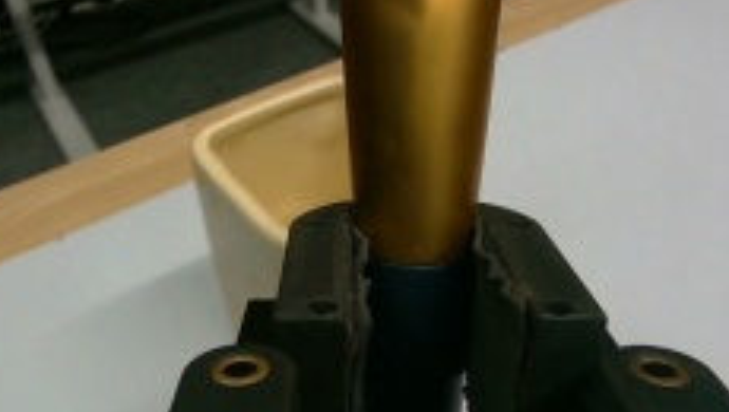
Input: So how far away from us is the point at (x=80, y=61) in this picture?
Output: about 1.9 meters
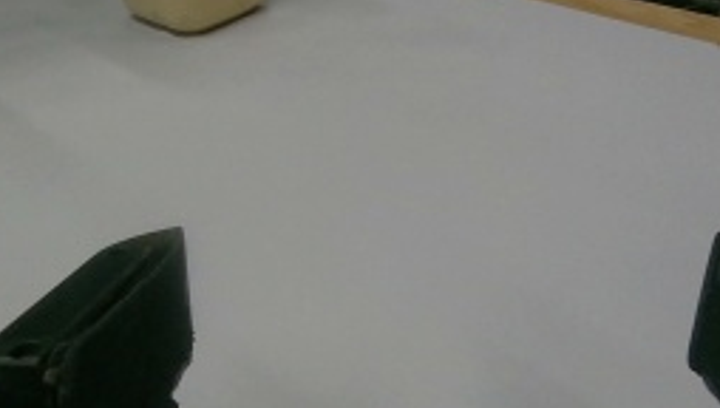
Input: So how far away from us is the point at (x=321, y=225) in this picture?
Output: about 0.3 meters
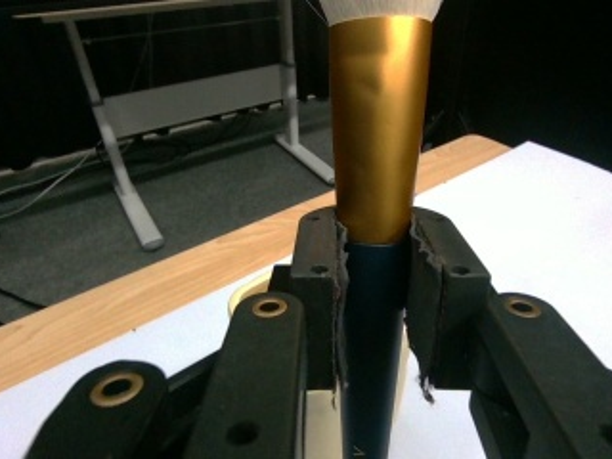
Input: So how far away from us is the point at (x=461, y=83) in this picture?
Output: about 1.4 meters
